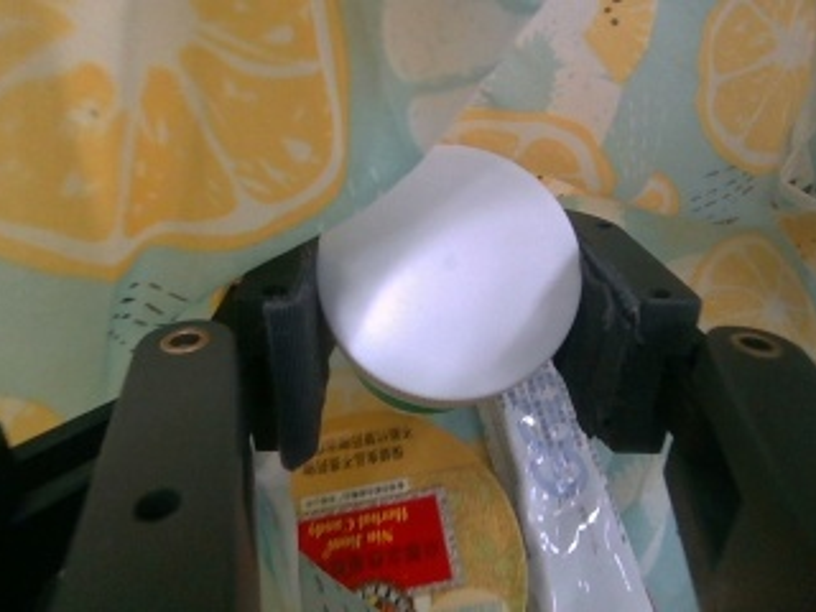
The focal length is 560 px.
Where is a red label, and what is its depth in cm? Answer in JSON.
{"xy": [378, 541], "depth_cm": 12.5}
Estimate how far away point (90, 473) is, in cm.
7.0
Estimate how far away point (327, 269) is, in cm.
9.6
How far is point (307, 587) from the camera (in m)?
0.12
